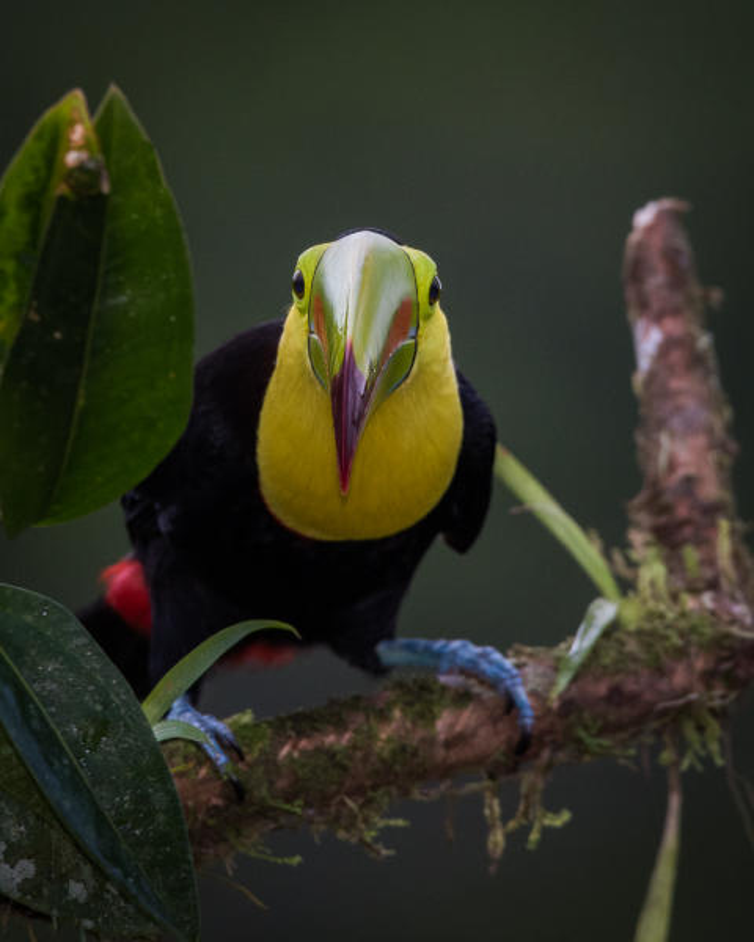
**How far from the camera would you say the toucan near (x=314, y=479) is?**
It's about 0.588 m away.

